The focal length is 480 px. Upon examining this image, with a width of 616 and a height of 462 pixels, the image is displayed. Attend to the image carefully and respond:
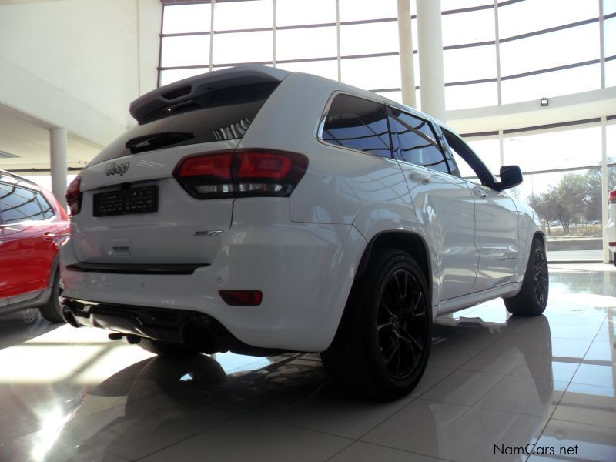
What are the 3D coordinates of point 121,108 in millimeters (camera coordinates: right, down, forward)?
(-5617, -3694, 14570)

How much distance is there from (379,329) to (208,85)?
1320 mm

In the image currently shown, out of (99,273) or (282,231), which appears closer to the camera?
(282,231)

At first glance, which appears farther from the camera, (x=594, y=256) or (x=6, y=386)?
(x=594, y=256)

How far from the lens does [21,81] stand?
970cm

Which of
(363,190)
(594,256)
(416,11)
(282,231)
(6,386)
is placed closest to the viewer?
(282,231)

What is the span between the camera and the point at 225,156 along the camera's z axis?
1.80 meters

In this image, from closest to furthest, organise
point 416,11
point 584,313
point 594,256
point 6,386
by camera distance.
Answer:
1. point 6,386
2. point 584,313
3. point 416,11
4. point 594,256

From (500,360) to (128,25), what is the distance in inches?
597

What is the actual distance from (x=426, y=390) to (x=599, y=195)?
12.2 metres

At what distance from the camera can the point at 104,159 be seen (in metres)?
2.33

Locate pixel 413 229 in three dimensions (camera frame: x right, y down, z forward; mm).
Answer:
(506, -6, 2330)

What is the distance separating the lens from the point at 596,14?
11.8 metres

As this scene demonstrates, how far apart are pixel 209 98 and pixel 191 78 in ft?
0.46

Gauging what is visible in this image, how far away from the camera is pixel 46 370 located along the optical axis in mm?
2967

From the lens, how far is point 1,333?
4.26m

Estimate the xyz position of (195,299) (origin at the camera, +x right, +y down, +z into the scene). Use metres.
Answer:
(-0.41, 0.25, 1.77)

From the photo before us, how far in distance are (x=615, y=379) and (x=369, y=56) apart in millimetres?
13114

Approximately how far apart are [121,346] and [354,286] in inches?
91.0

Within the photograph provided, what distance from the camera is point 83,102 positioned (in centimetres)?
1229

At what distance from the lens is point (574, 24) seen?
12078 millimetres

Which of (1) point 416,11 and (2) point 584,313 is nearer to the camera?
(2) point 584,313

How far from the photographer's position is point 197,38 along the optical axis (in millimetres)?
15484
